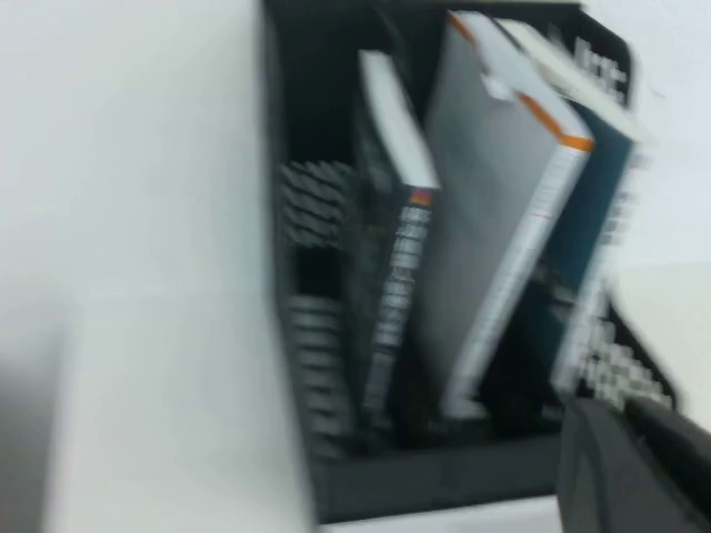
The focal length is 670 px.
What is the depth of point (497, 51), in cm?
45.5
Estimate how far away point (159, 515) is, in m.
0.478
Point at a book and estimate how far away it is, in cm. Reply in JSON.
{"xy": [509, 144], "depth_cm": 41.6}
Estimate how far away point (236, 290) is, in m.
0.643
